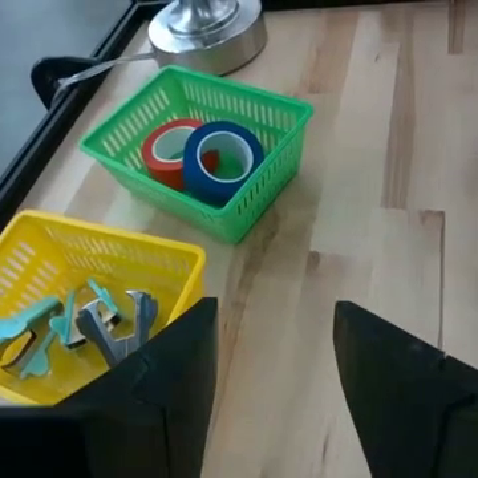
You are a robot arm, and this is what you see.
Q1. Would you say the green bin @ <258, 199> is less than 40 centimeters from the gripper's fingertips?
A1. Yes.

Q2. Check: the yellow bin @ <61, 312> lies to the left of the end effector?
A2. Yes.

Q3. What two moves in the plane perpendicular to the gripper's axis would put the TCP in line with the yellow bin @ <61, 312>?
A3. Left: 14.0 centimeters, then down: 9.9 centimeters.

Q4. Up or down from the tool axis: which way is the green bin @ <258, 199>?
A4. Down.

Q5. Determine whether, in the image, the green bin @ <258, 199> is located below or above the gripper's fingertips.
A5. Above.

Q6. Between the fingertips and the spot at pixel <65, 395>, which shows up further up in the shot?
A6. The fingertips.

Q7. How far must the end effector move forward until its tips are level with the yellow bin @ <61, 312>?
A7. 18.3 centimeters.

